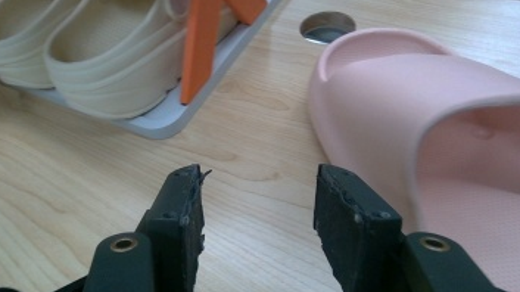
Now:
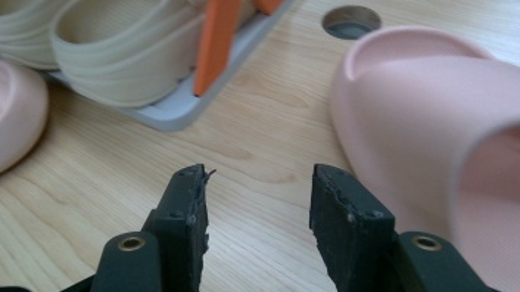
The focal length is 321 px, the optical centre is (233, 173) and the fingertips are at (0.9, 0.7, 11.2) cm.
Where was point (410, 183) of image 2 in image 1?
[379, 172]
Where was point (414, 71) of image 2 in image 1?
[378, 69]
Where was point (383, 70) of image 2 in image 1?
[353, 69]
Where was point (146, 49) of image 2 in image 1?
[134, 63]
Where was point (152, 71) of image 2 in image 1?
[140, 84]
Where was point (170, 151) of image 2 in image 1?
[160, 157]
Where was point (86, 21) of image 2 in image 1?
[77, 41]
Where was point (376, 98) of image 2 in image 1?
[346, 95]
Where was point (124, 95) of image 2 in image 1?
[115, 107]
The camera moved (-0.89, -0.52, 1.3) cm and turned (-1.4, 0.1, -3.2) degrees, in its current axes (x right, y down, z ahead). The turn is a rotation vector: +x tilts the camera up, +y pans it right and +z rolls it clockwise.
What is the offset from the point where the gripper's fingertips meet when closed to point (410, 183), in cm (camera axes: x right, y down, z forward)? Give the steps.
Same point in image 1: (379, 172)
Lens distortion: small
Without the rotation = (379, 172) rotated by (1.4, -0.1, 3.2) degrees = (378, 172)
Shift in x = 378 - 410 = -32 px
Pixels from centre = 378 - 233 = 145 px
Depth = (focal length * move right - pixels from centre * move ahead) / shift = (321 * (-0.89) - 145 * 1.3) / (-32) = (-285.69 - 188.5) / (-32) = -474.19 / (-32) = 14.8 cm
Right of the camera = (x - centre x) * depth / focal length = (410 - 233) * 14.8 / 321 = 8.2 cm
Down from the camera = (y - centre y) * depth / focal length = (183 - 173) * 14.8 / 321 = 0.5 cm
From the fingertips = (right, down, depth) - fingertips = (8.2, 0.5, 14.8) - (0.9, 0.7, 11.2) = (7.3, -0.2, 3.6) cm
Is that point where the fingertips would close? no
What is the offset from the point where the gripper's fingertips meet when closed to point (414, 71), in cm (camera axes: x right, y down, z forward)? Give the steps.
Same point in image 1: (378, 69)
Lens distortion: small
Without the rotation = (378, 69) rotated by (1.4, -0.1, 3.2) degrees = (384, 69)
Shift in x = 384 - 414 = -30 px
Pixels from centre = 384 - 233 = 151 px
Depth = (focal length * move right - pixels from centre * move ahead) / shift = (321 * (-0.89) - 151 * 1.3) / (-30) = (-285.69 - 196.3) / (-30) = -481.99 / (-30) = 16.1 cm
Right of the camera = (x - centre x) * depth / focal length = (414 - 233) * 16.1 / 321 = 9.1 cm
Down from the camera = (y - centre y) * depth / focal length = (71 - 173) * 16.1 / 321 = -5.1 cm
From the fingertips = (right, down, depth) - fingertips = (9.1, -5.1, 16.1) - (0.9, 0.7, 11.2) = (8.2, -5.8, 4.9) cm
Is that point where the fingertips would close? no
